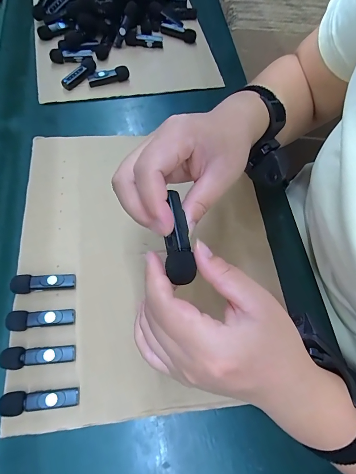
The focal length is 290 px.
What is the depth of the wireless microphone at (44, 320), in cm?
29.9
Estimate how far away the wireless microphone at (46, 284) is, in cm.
31.3
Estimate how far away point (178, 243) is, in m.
0.187
